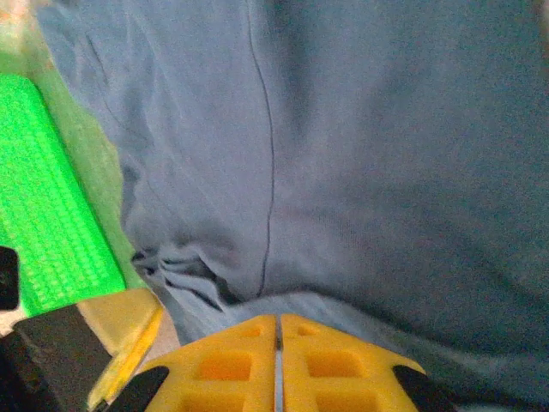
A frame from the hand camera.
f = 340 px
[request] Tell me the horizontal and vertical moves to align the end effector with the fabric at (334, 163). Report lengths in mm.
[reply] Shift 17 millimeters to the right and 38 millimeters up.
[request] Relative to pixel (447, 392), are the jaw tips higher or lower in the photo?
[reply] In the photo, the jaw tips appear higher than pixel (447, 392).
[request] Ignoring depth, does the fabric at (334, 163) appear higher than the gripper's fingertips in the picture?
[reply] Yes.
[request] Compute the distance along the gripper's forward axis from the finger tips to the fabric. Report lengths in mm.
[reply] The fabric: 32 millimeters.
